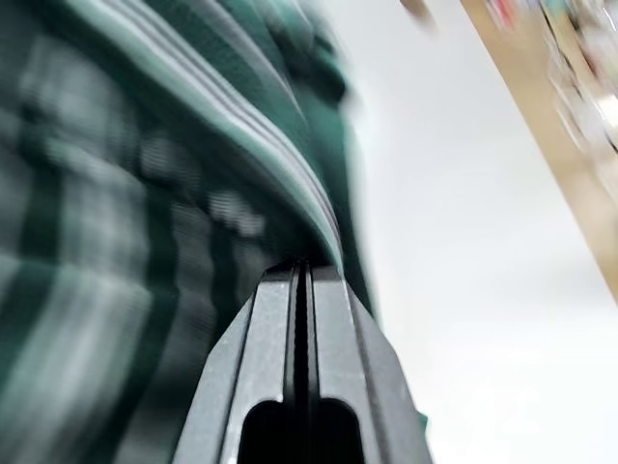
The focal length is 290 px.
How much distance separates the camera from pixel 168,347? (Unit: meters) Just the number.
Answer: 0.084
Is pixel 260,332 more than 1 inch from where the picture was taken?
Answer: yes
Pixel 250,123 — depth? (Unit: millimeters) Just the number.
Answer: 94
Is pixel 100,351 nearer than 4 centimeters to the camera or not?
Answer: no
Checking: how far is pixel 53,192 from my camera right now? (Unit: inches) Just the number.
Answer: 3.3
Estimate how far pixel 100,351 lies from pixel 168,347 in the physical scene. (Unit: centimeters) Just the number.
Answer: 1.6
